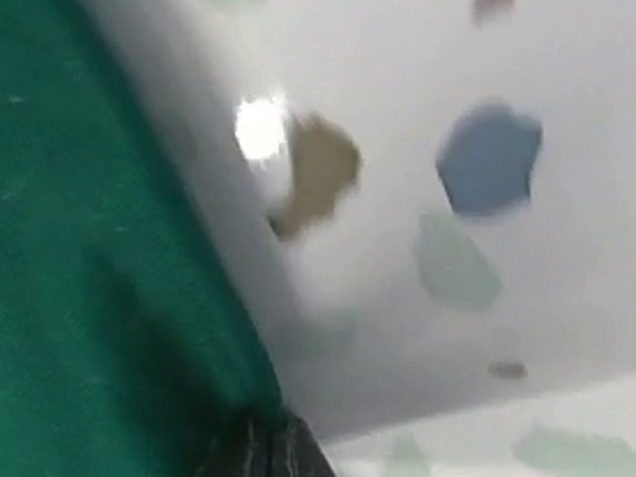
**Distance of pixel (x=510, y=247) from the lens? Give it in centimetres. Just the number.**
11.8

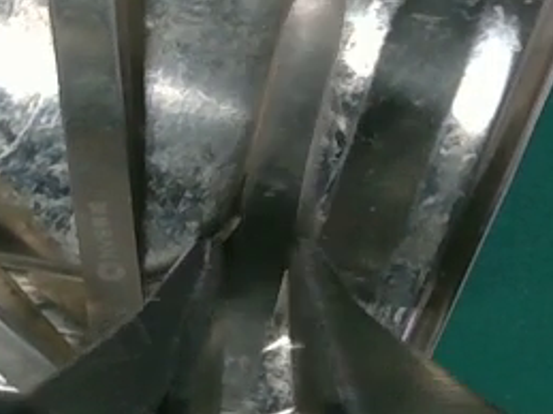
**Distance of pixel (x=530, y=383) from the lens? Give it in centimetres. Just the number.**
17.0

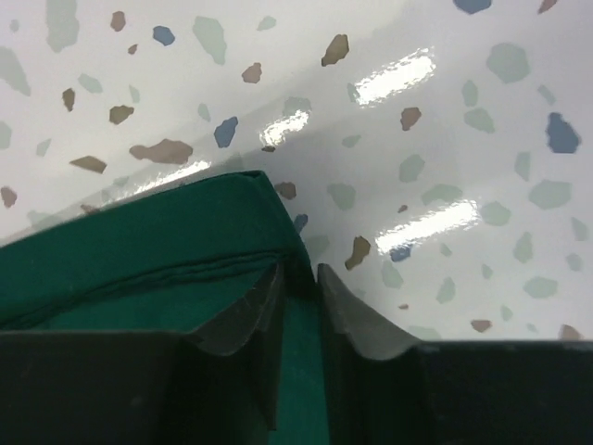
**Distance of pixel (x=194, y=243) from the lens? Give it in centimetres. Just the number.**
18.6

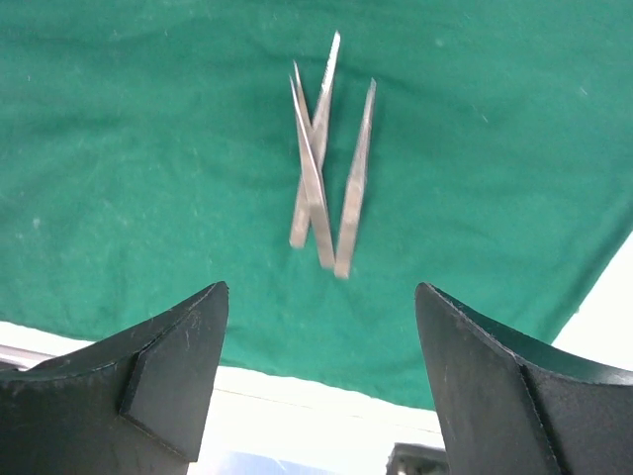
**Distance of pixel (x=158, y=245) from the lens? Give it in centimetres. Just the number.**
27.9

